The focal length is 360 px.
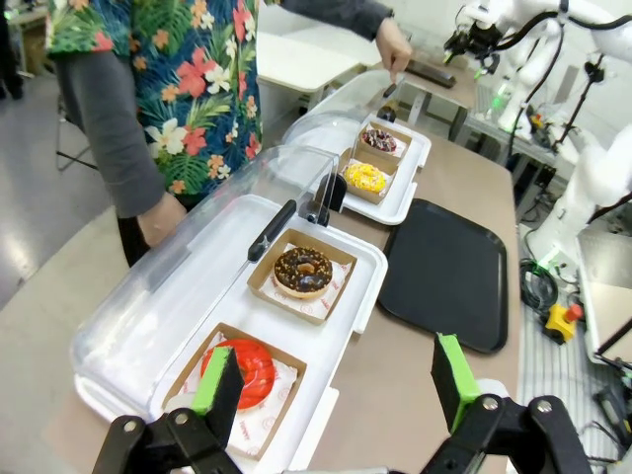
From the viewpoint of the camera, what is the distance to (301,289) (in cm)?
53.6

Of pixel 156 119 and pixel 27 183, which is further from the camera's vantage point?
pixel 27 183

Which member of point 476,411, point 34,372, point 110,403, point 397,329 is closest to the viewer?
point 476,411

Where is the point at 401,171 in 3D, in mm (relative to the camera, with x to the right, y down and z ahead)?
(196, -212, 863)

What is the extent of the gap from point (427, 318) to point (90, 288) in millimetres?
1586

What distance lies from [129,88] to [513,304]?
0.756 meters

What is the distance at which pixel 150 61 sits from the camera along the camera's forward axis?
1.358 ft

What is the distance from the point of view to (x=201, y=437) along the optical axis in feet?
0.287

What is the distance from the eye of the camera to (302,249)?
1.922 feet

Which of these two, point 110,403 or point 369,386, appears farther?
point 369,386

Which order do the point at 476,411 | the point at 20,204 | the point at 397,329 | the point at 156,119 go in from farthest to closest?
the point at 20,204
the point at 397,329
the point at 156,119
the point at 476,411

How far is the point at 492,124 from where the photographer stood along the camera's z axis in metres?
1.487

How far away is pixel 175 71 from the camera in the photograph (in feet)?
1.465

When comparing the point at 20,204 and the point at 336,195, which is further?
the point at 20,204

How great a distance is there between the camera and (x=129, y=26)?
0.362m

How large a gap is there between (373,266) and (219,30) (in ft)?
1.558

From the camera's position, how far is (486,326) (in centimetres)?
59.1

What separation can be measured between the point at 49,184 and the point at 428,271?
2.396m

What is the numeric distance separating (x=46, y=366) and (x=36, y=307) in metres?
0.338

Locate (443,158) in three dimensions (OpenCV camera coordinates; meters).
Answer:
(0.364, -0.293, 1.007)

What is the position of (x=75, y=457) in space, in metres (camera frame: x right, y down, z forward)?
(-0.304, 0.248, 0.311)

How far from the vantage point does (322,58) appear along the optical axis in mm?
1437

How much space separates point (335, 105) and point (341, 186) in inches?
7.75
